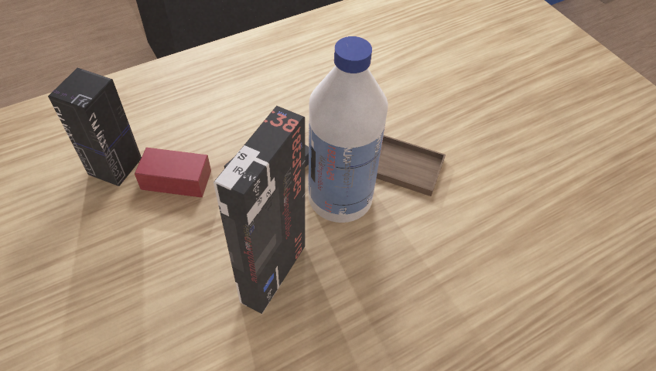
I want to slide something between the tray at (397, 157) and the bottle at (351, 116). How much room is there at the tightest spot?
4 mm
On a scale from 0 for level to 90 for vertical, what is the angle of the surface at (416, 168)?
0 degrees
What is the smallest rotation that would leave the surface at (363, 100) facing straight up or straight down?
61 degrees
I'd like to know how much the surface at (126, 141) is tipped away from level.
90 degrees
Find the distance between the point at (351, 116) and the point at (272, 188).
101 mm
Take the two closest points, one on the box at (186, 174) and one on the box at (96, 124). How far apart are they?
14 mm
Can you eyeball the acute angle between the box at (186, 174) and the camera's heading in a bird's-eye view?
85 degrees
